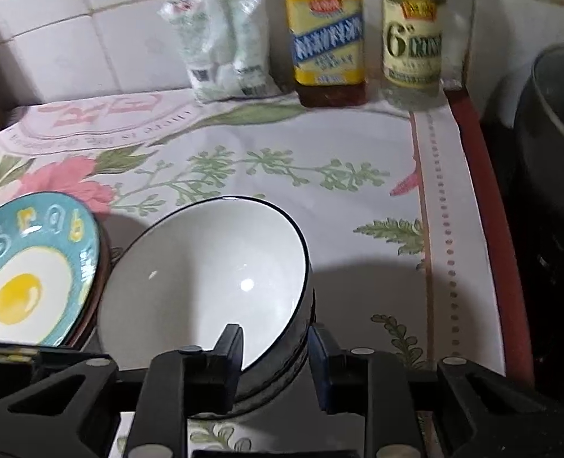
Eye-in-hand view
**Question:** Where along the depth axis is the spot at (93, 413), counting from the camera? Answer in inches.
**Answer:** 2.7in

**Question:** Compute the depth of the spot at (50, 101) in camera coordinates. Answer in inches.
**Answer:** 22.2in

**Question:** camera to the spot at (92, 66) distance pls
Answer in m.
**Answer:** 0.513m

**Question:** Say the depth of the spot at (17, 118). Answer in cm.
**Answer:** 54.6cm

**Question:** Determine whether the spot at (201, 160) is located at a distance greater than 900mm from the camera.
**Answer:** nope

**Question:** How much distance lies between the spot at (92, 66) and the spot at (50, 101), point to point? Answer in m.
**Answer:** 0.113m

